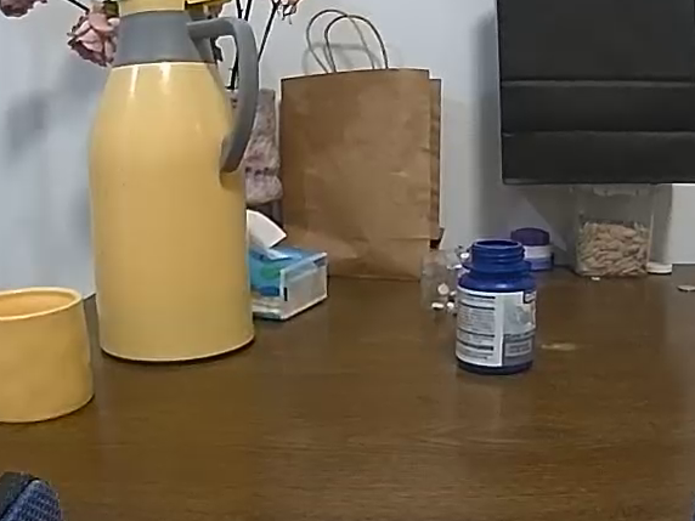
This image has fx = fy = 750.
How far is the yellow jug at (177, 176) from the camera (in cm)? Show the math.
True size ≈ 12.5 cm
Edge pixels: (89, 177), (240, 176)
Apparent size = sqrt((240 - 89)^2 + (177 - 176)^2) = 151 px
Depth = focal length * true size / apparent size = 750 * 12.5 / 151 = 62.1 cm
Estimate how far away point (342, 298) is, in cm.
82.0
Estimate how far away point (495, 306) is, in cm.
55.6
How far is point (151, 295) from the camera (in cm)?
58.4
